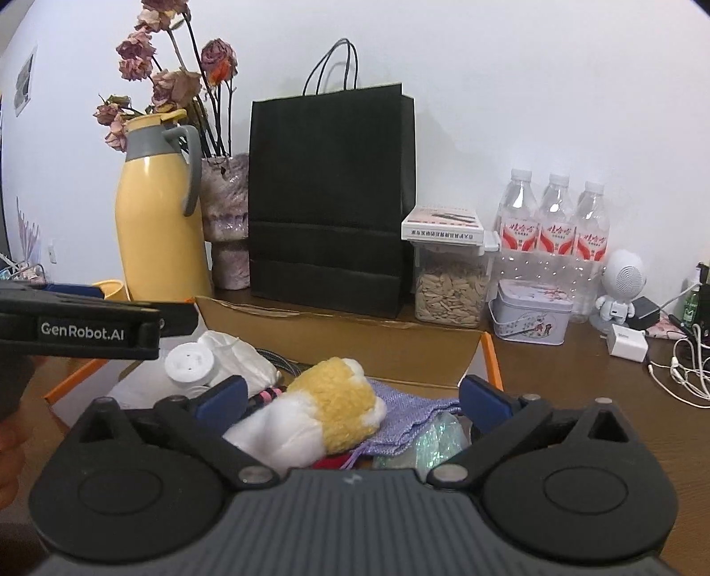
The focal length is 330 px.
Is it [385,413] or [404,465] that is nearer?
[404,465]

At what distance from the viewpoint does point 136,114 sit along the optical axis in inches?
17.42

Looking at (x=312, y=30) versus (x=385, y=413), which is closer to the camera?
(x=385, y=413)

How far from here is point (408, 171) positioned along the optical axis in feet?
1.434

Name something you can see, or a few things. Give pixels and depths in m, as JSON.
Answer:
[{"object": "open cardboard box", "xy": [400, 351], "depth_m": 0.317}, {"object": "worktop", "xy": [578, 382], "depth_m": 0.315}]

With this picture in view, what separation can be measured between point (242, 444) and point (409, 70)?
0.556 meters

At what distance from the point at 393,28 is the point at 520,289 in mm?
472

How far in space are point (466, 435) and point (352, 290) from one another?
31.7cm

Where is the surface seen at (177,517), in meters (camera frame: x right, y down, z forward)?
(-0.029, 0.037, 0.038)

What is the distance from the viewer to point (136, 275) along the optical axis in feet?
1.328

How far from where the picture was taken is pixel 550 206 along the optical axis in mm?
432

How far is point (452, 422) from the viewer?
200mm

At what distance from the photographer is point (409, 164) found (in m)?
0.438

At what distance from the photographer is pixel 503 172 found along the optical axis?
46.9 centimetres

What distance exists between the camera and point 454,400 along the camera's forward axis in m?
0.217

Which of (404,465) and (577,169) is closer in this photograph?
(404,465)

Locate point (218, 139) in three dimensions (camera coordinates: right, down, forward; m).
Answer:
(-0.219, -0.240, 0.465)

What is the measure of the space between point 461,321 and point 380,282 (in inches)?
5.05
